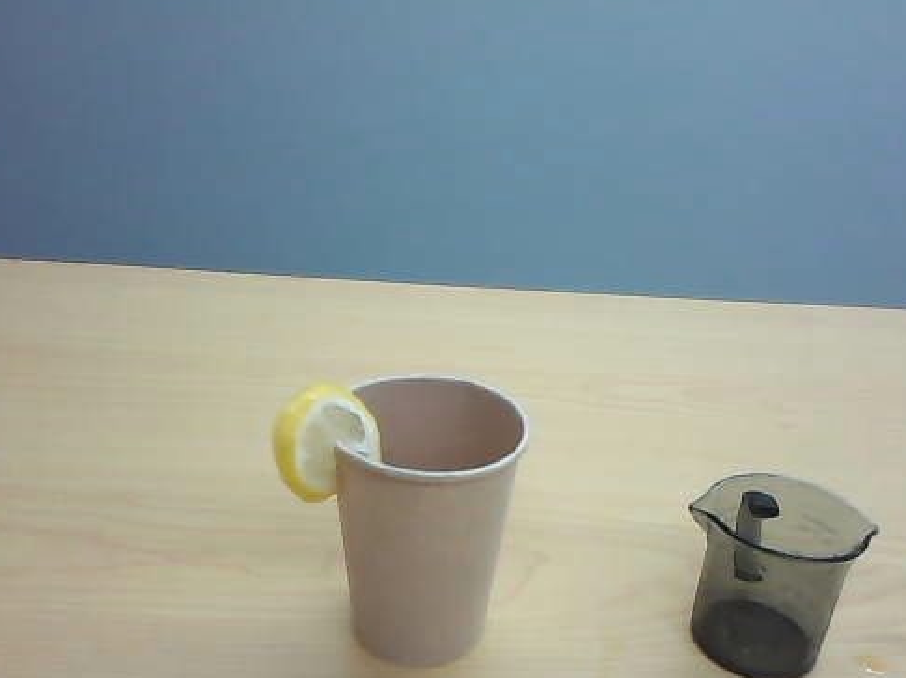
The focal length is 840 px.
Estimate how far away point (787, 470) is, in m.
0.47
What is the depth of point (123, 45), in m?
0.63
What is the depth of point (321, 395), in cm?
28.5
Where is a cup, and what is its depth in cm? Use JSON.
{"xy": [424, 509], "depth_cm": 27.8}
